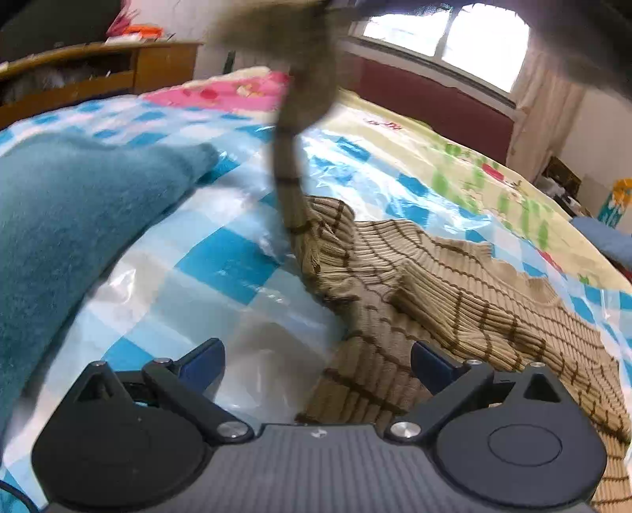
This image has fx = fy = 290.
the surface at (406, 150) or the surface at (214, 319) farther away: surface at (406, 150)
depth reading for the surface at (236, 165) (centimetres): 29.0
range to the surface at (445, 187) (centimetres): 47.4
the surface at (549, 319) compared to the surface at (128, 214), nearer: surface at (128, 214)
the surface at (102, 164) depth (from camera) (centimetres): 14.6
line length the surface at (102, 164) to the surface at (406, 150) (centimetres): 51.5
